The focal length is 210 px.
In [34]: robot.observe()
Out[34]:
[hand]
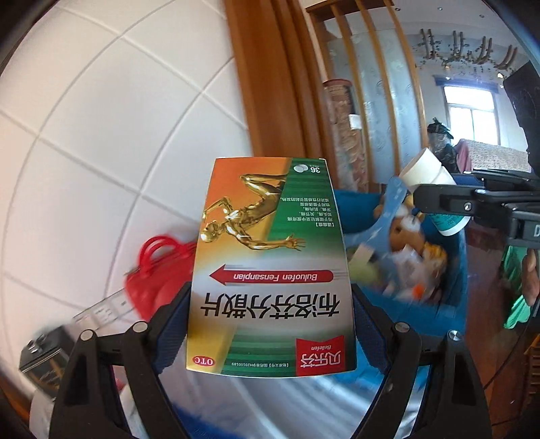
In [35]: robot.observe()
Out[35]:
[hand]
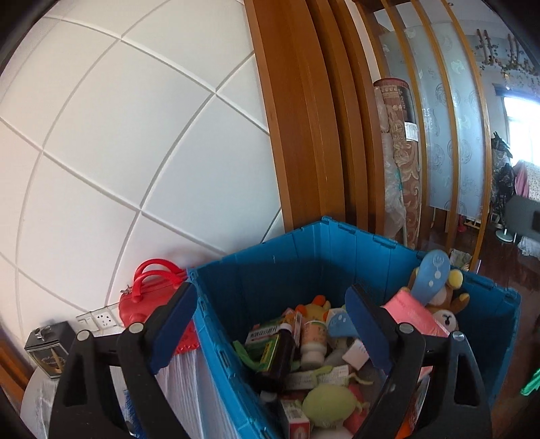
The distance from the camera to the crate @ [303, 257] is 57.7 cm.
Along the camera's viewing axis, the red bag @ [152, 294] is 46.6 cm out.
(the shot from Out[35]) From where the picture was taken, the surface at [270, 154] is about 66.9 cm away.
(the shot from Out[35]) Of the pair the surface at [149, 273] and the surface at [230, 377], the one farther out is the surface at [149, 273].
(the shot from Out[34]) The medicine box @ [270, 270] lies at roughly 10.4 cm from the camera.
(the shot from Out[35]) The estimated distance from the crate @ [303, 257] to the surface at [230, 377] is 42.8 cm.
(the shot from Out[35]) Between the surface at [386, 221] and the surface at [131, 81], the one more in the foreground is the surface at [131, 81].
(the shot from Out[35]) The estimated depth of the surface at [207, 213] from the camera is 61.6 cm.
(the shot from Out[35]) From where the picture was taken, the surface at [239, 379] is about 18.4 cm away.
